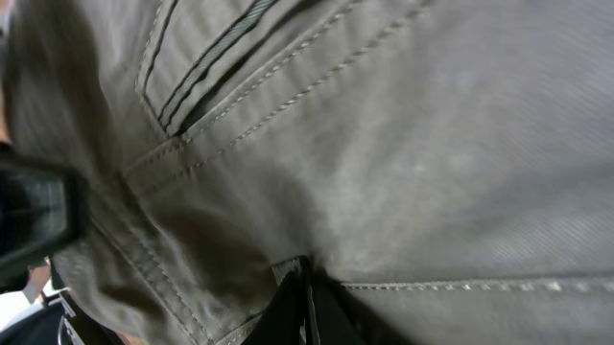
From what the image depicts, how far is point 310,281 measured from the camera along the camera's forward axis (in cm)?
8.5

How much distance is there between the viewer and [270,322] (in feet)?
0.200

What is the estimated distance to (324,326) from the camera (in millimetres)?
60

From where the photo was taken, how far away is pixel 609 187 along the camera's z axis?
0.056 meters

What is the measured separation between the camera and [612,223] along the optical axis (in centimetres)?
5.6

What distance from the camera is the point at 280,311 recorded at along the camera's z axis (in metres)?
0.065
